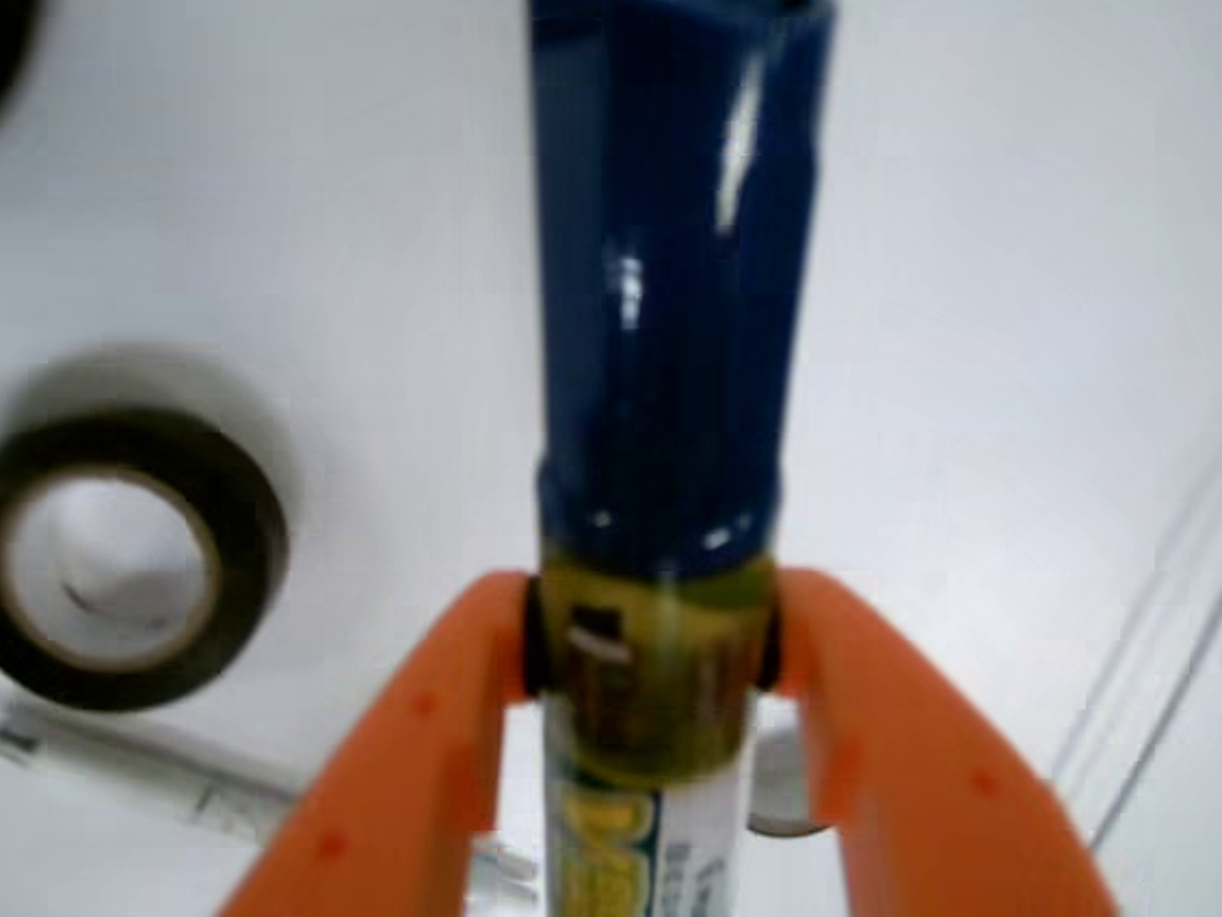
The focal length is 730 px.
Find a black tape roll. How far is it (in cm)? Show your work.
Position in the image: (161, 450)
Endpoints: (117, 409), (117, 710)
Apparent size = 710 − 409 = 301 px
Actual size ≈ 6.6 cm
Depth = focal length × actual size / apparent size = 730 × 6.6 / 301 = 16.0 cm
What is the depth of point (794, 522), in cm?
19.4
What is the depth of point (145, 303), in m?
0.159
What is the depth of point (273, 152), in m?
0.156
